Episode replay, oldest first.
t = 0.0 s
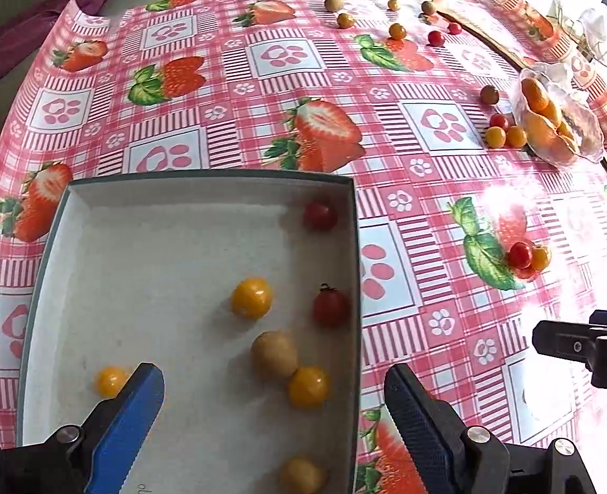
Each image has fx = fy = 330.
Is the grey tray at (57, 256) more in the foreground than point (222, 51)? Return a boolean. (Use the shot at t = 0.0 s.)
True
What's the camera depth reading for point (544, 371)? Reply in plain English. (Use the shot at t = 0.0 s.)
About 19.4 centimeters.
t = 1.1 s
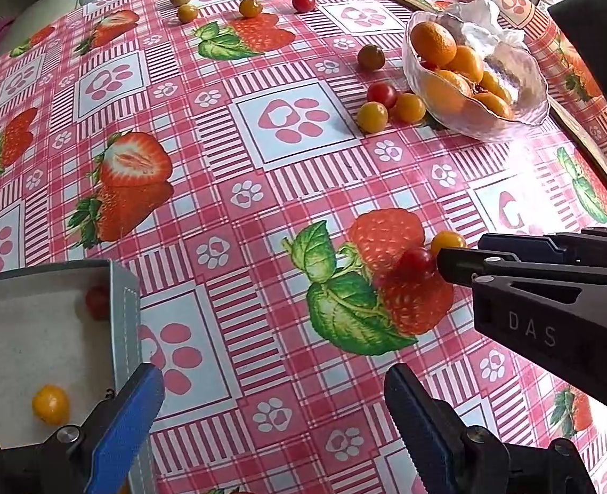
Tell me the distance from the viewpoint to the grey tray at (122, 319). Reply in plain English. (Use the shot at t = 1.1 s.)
I'd say 13.9 centimeters.
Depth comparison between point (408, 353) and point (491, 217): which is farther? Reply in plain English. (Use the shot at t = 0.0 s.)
Point (491, 217), by depth.
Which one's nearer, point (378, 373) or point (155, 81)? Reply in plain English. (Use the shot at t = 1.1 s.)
Point (378, 373), by the look of it.
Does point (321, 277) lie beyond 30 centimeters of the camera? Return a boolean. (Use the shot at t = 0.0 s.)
False
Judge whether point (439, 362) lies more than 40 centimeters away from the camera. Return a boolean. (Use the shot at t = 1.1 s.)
False
